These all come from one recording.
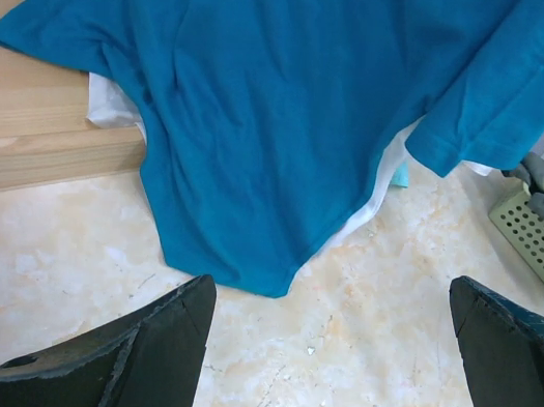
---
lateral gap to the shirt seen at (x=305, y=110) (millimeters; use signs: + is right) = -27
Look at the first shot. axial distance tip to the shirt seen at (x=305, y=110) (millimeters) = 246
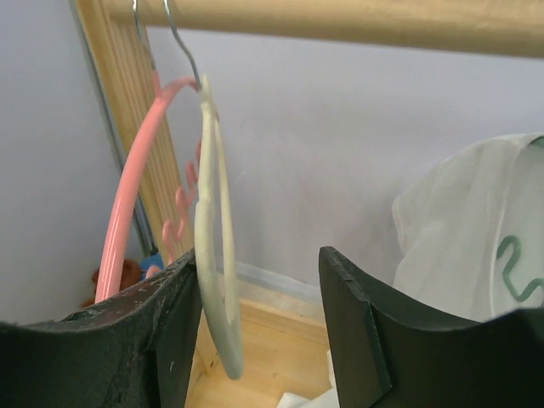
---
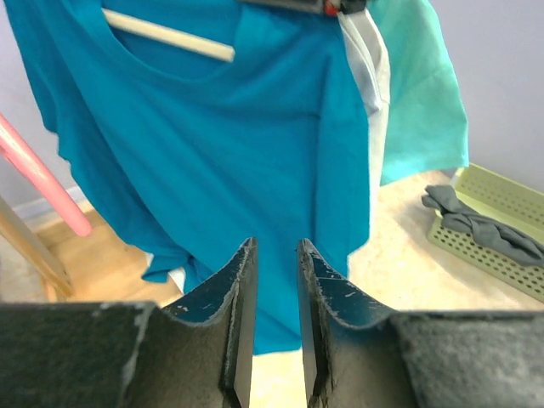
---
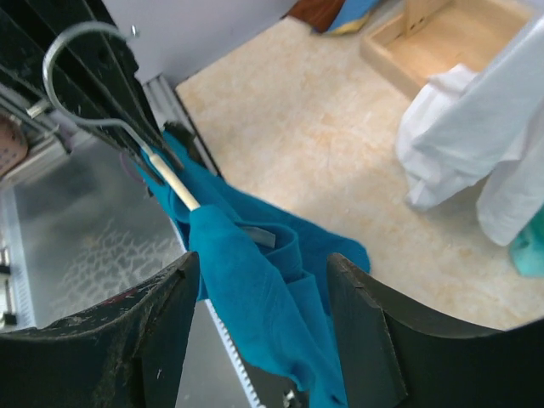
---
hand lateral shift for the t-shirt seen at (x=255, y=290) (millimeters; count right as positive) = -4
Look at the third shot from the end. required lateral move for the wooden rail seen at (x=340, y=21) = right
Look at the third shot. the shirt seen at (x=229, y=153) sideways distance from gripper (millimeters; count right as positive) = -47
